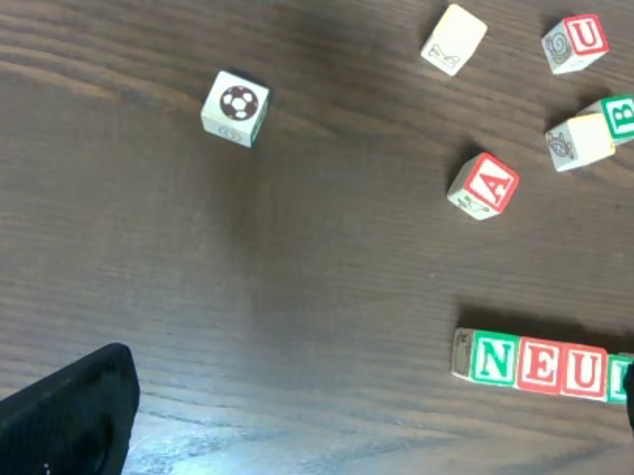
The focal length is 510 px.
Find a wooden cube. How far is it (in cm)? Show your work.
Location: (577, 44)
Edge pixels: (565, 18), (584, 68)
Apparent size = sqrt((584 - 565)^2 + (68 - 18)^2) = 53 px
Physical size: about 3.8 cm
Distance = focal length * physical size / apparent size = 510 * 3.8 / 53 = 36.6 cm
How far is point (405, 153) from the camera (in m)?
0.342
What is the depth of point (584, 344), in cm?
31.2
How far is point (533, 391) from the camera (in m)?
0.329
